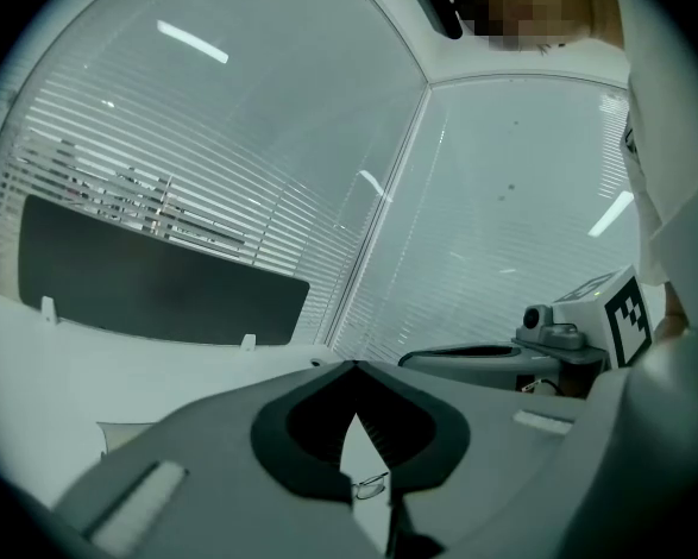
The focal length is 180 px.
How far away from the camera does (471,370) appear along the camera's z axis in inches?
2.89

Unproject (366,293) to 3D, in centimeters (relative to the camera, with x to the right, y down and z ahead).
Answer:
(7.3, 5.6, 73.0)

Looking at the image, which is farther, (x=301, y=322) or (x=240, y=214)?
(x=301, y=322)

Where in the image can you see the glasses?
(371, 484)

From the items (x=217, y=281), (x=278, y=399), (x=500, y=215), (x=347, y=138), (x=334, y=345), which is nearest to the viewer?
(x=278, y=399)

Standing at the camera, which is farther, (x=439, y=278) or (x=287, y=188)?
(x=439, y=278)

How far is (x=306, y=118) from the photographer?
1.388 ft

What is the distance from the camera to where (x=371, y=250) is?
75.4cm

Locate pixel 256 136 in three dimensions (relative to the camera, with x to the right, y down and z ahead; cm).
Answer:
(-24.5, -37.1, 36.3)

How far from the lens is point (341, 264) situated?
28.10 inches

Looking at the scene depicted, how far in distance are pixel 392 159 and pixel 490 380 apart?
90.1cm

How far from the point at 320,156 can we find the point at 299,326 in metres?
0.60

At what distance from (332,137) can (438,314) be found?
686 mm

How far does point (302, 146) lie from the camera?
45.6cm

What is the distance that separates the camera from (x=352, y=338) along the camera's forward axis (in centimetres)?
72.6

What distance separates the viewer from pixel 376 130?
23.74 inches

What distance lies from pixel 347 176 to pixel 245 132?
36.6 centimetres

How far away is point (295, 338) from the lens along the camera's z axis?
655 millimetres
